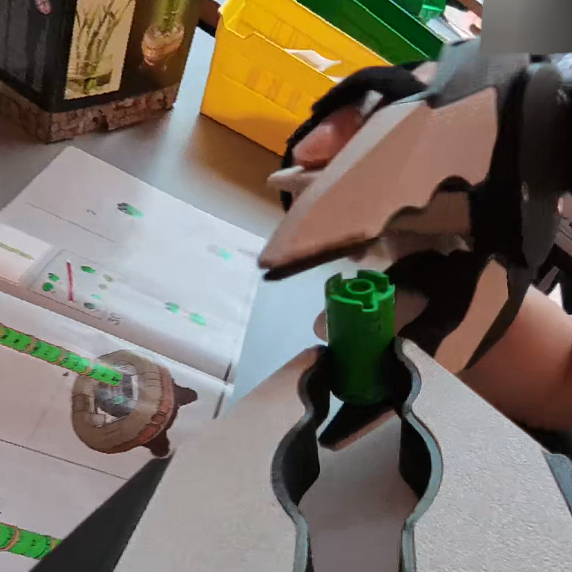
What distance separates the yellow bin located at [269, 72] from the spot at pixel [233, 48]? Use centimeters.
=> It comes to 4.0 cm.
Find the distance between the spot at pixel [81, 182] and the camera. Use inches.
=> About 19.1 in from the camera.
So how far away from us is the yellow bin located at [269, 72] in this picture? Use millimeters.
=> The camera is 632 mm from the yellow bin located at [269, 72].
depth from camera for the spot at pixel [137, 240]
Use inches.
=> I'd say 17.9 in.
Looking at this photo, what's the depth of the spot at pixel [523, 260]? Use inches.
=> The spot at pixel [523, 260] sits about 8.2 in away.
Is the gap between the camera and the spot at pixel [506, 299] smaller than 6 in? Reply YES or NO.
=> NO
